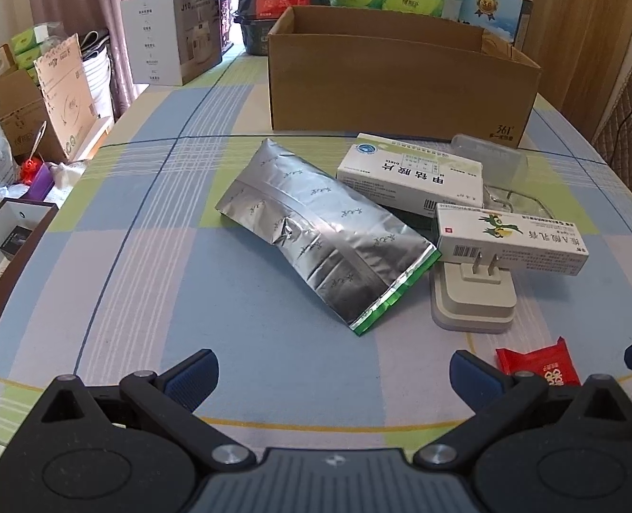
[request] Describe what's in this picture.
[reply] A gripper faces a table with a checked cloth, holding a silver pouch, two small white boxes, a plug adapter, a red packet and an open cardboard box, with more boxes and clutter around.
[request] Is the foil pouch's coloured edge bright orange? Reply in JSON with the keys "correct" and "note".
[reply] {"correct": false, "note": "The coloured edge of the foil pouch is green, not orange."}
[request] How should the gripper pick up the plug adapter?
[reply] Grip it by the sides of its pale body and keep clear of the metal prongs.
[request] Estimate depth: the foil bag located at (325, 236). Reply in plain English.
[reply] The distance from the camera to the foil bag located at (325, 236) is 9.6 in.
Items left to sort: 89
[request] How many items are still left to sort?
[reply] 89 items
